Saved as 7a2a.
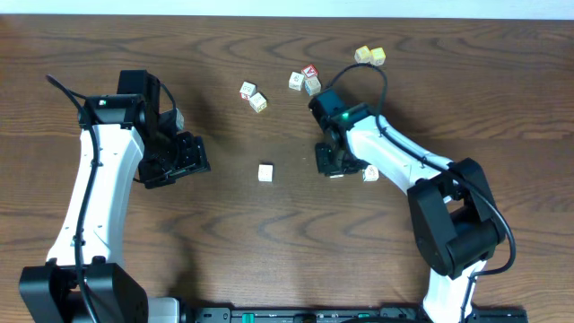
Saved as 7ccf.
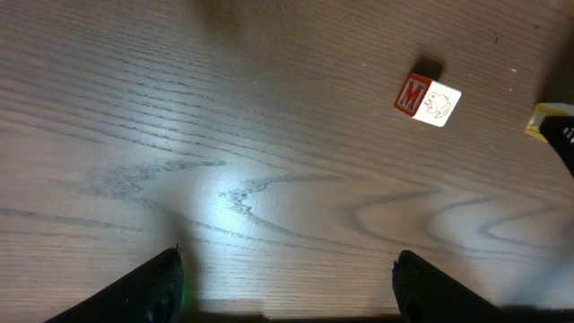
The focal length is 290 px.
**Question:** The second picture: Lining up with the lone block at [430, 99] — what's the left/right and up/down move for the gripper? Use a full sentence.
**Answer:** For a straight-on approach to the lone block at [430, 99], shift the end effector 4.1 inches right and 0.8 inches up.

